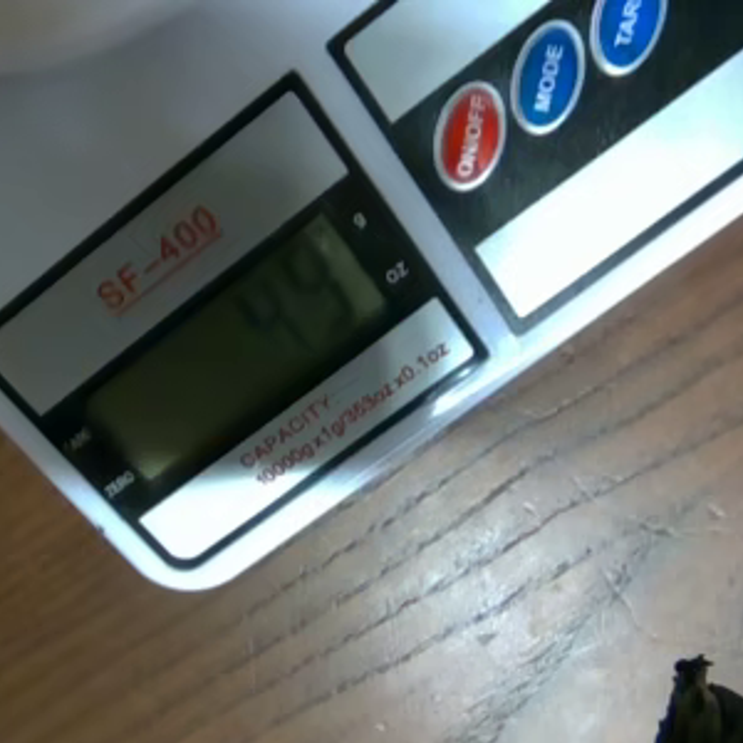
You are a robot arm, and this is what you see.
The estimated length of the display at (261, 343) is 5cm.
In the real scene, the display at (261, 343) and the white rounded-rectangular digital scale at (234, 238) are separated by 2cm, point to point.
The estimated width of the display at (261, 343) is 2cm.
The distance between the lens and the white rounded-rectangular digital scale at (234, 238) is 13cm.
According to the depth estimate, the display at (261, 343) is 14cm from the camera.
